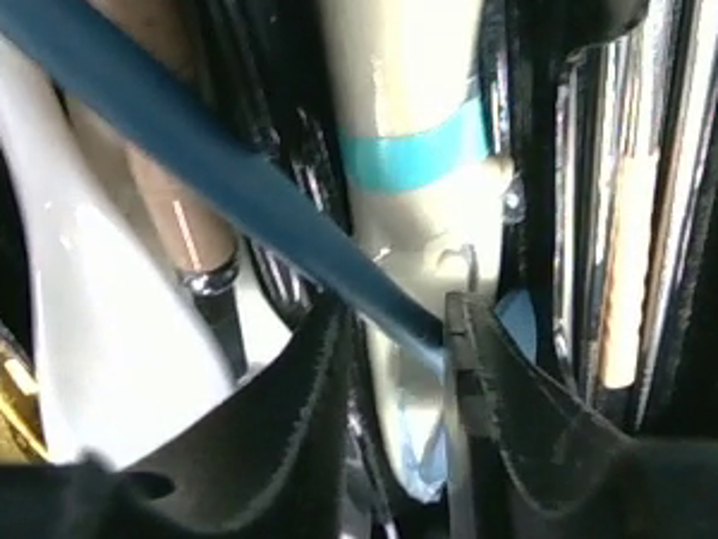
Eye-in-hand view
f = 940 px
Estimate depth: the point at [84, 221]. Roughly is fine. -> The point at [84, 221] lies at roughly 4 in from the camera.
What is the distance between the camera and the point at [422, 197]? Roughly is fine. -> From the lens, the point at [422, 197] is about 5 in away.
is the point at [223, 147] closer than 2.5 in to the camera
Write 1 for yes and 0 for no. -> 0
